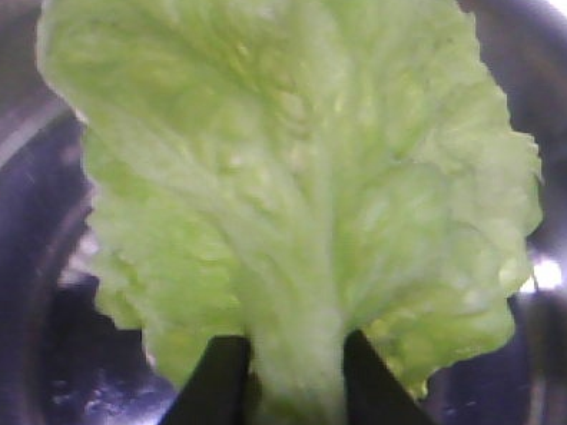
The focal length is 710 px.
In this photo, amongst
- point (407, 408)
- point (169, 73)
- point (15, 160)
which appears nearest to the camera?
point (407, 408)

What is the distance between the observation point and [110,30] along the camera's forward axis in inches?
4.46

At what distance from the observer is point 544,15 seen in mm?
152

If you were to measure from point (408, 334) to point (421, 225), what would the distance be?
0.020m

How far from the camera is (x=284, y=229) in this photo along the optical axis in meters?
0.105

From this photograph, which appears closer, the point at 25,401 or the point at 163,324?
the point at 163,324

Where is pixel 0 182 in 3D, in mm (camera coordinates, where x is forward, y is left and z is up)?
(201, 80, 9)

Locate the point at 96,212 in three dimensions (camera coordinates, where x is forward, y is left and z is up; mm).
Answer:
(112, 30, 0)

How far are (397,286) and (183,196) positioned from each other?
0.119ft

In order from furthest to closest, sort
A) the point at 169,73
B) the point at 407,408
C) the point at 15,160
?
the point at 15,160 > the point at 169,73 > the point at 407,408

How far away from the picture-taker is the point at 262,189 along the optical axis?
105 mm

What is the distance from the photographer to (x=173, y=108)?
0.356 ft

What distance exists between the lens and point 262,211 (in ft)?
0.345

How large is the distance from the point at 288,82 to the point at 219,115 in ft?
0.040

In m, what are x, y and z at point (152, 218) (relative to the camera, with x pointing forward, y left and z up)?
(0.111, 0.021, -0.001)

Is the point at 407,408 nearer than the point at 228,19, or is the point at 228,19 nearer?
the point at 407,408

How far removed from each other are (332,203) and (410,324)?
0.086 ft

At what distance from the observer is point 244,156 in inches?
4.17

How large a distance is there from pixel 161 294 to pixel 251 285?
1.6cm

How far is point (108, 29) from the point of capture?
0.113m

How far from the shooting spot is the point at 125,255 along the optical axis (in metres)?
0.114

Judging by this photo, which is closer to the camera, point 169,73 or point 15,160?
point 169,73

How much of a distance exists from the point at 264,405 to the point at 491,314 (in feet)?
0.145
